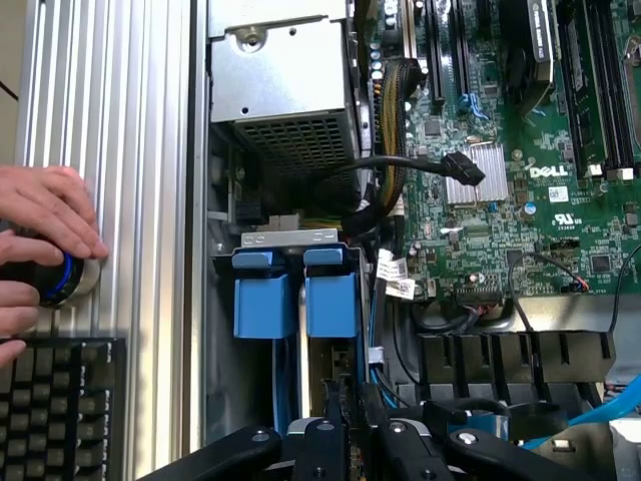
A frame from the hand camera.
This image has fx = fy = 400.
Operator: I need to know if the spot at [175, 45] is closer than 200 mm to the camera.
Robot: no
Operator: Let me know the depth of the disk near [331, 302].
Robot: 172 mm
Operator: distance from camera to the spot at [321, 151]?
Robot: 219 mm
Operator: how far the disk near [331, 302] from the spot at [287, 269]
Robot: 27 mm
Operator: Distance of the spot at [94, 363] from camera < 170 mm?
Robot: no
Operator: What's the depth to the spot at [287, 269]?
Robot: 185 mm
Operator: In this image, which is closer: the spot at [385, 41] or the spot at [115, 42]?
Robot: the spot at [385, 41]
